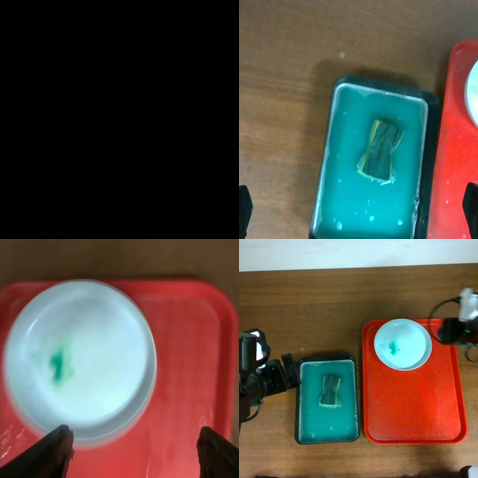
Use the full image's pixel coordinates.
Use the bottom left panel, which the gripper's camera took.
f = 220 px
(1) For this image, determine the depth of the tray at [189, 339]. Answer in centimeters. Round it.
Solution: I'd say 24 cm.
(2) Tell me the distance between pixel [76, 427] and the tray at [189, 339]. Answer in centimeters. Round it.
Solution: I get 17 cm.
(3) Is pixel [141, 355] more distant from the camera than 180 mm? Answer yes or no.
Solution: yes
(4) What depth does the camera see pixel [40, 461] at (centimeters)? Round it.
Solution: Looks like 7 cm.
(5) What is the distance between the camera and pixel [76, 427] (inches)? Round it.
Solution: Pixel [76, 427] sits about 10 in away.
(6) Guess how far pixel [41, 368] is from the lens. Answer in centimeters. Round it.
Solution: It's 28 cm away.
